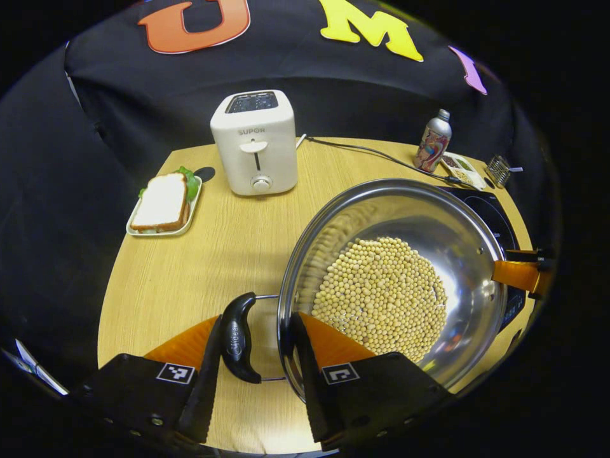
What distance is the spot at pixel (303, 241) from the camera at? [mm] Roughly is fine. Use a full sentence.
The estimated depth of the spot at pixel (303, 241) from the camera is 151 mm.
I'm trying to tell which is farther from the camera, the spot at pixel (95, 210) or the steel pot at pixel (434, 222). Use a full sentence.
Of the pair the spot at pixel (95, 210) and the steel pot at pixel (434, 222), the one farther out is the spot at pixel (95, 210).
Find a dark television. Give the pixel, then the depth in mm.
I can't see the dark television here.
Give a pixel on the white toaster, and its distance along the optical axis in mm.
(255, 141), 220 mm
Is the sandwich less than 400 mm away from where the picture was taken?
Yes
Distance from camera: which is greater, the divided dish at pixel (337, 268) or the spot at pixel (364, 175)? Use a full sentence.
There isn't a divided dish in this view.
